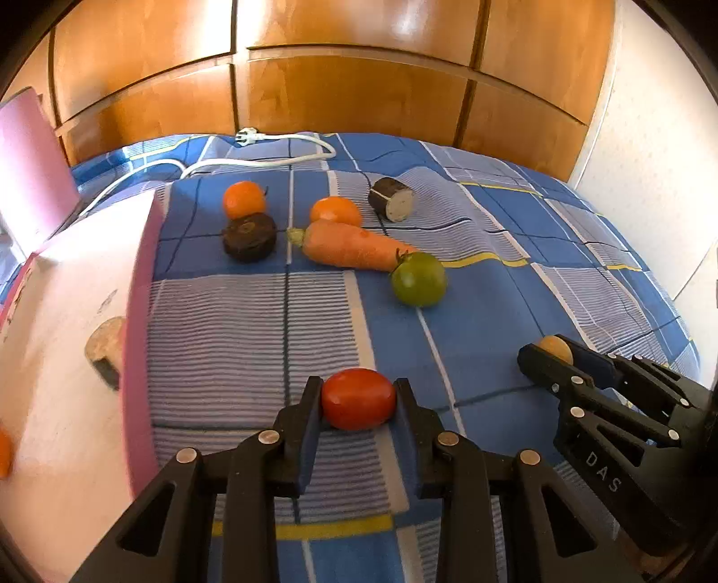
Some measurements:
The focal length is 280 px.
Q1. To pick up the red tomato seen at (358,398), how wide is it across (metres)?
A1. That'd be about 0.030m.

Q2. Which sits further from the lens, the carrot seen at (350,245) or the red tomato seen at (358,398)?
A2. The carrot, by depth.

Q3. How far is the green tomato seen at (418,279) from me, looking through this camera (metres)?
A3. 0.150m.

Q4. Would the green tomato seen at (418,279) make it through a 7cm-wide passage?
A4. yes

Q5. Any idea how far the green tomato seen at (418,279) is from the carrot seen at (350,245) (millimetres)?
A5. Around 49mm.

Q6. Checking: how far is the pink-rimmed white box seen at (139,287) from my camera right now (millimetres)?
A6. Around 127mm.

